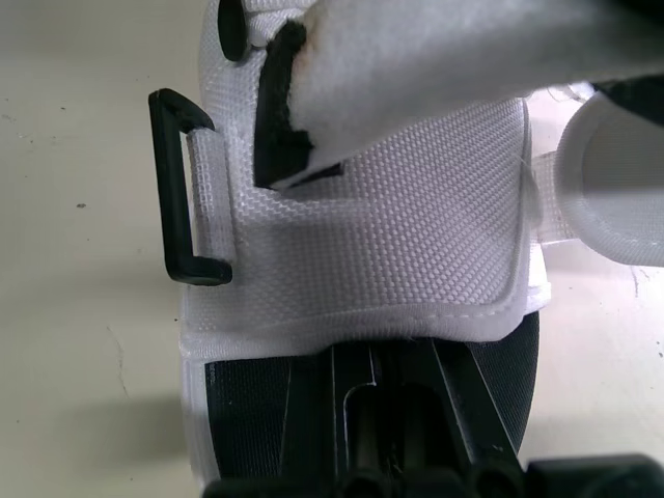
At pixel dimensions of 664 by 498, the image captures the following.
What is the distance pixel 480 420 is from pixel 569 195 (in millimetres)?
70

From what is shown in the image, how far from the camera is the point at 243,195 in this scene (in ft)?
0.266

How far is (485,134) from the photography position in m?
0.100

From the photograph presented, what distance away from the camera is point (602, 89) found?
67 millimetres

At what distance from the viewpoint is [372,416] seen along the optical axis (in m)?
0.066

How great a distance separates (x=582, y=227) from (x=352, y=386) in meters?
0.081

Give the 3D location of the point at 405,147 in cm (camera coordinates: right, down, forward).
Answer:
(1.5, -2.2, 8.5)

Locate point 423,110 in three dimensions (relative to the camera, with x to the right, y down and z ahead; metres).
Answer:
(0.015, -0.023, 0.065)

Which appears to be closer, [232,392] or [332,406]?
[332,406]

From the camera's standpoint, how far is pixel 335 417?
62 millimetres

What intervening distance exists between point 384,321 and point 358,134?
0.105 ft

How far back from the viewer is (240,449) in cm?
10.1

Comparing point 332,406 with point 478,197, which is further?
point 478,197

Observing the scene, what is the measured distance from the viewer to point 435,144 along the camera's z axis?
0.090m

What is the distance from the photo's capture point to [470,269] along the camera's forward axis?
0.268ft

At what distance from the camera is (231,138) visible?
0.085 m

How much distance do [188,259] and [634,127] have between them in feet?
0.340

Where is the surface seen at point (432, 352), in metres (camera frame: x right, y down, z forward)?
(0.017, 0.018, 0.070)

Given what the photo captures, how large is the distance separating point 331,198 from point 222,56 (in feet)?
0.149

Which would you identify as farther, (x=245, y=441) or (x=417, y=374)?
(x=245, y=441)

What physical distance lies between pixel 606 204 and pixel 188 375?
11.6cm
